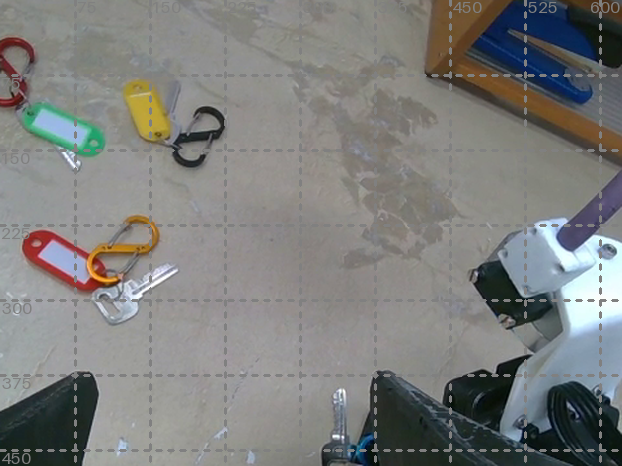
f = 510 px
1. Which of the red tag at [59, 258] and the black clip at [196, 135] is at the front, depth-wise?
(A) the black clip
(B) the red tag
B
